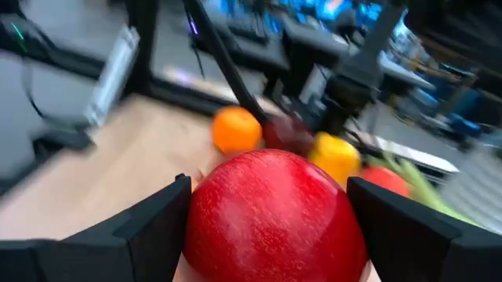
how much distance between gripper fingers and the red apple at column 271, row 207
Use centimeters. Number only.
2.9
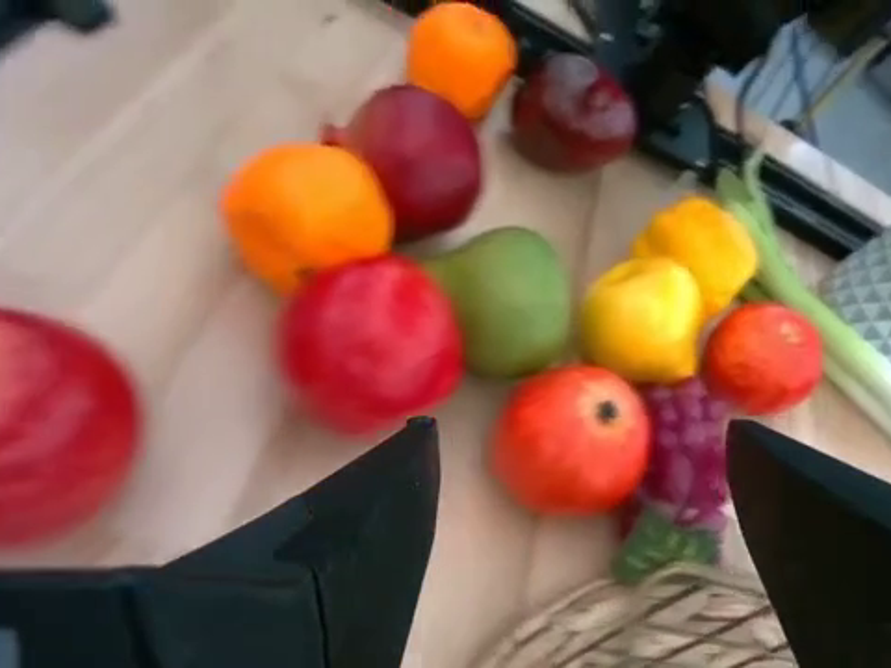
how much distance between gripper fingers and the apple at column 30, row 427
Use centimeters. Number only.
17.3
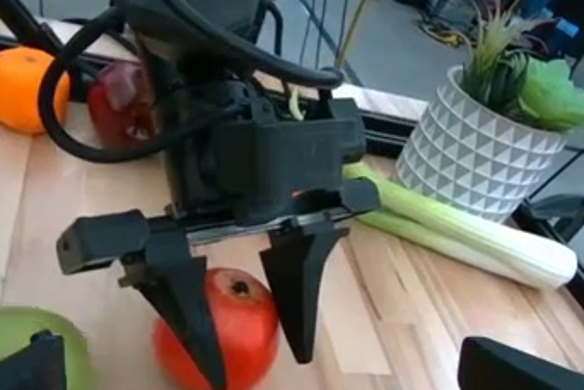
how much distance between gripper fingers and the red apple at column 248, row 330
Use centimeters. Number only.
20.3
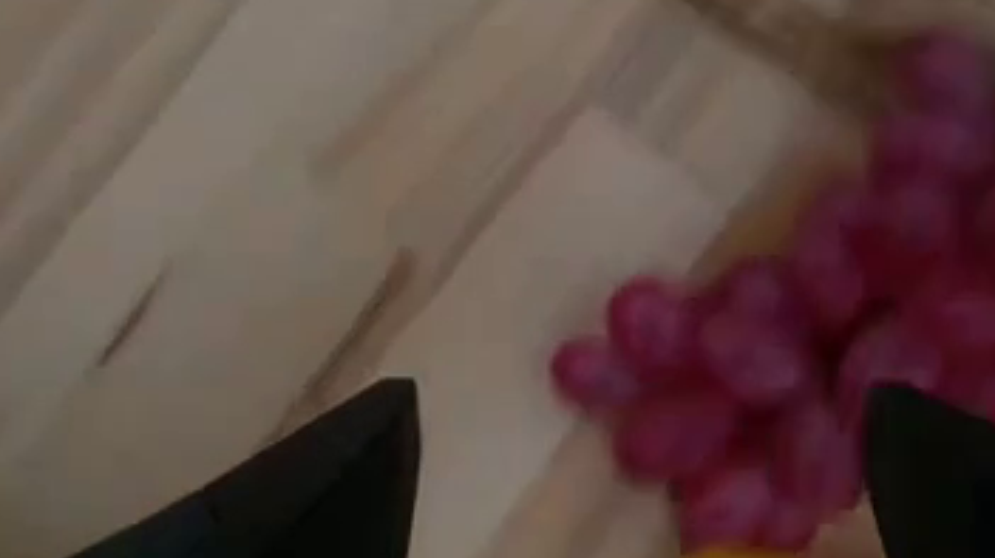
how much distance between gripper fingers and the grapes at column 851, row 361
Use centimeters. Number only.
7.1
